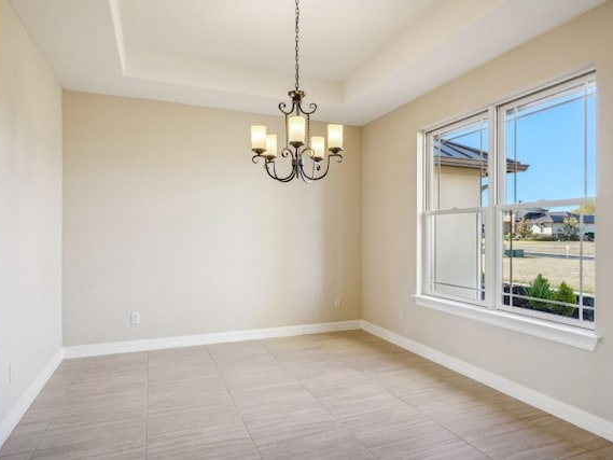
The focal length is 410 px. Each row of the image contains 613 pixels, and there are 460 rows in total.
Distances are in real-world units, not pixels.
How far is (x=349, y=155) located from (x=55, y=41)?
11.0ft

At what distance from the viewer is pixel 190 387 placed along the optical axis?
3389 millimetres

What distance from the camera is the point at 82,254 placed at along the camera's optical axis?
13.7ft

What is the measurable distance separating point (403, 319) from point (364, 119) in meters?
2.48

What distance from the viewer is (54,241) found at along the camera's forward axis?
3.85 m

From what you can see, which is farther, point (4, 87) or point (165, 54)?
point (165, 54)

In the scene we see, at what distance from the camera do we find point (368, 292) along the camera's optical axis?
17.3 feet

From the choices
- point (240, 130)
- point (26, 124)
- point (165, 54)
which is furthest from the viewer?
point (240, 130)

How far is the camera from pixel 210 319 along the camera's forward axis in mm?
4669

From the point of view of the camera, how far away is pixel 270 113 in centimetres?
487

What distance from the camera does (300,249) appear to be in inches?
202

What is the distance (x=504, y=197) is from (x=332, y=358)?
87.7 inches

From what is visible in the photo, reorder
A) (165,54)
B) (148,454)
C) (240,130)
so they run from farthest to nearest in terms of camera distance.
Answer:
(240,130), (165,54), (148,454)

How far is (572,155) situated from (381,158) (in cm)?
234

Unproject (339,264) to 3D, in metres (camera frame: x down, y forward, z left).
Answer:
(0.45, 5.32, -0.44)

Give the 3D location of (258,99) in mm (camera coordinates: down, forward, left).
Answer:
(-1414, 4430, 525)

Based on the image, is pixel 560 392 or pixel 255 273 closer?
pixel 560 392

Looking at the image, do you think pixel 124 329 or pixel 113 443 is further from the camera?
pixel 124 329

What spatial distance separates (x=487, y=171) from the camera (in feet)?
11.6

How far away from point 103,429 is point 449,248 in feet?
10.9

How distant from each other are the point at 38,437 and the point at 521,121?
411 cm

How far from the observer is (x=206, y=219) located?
15.3 ft

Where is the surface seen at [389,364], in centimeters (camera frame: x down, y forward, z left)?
(130, 392, -80)
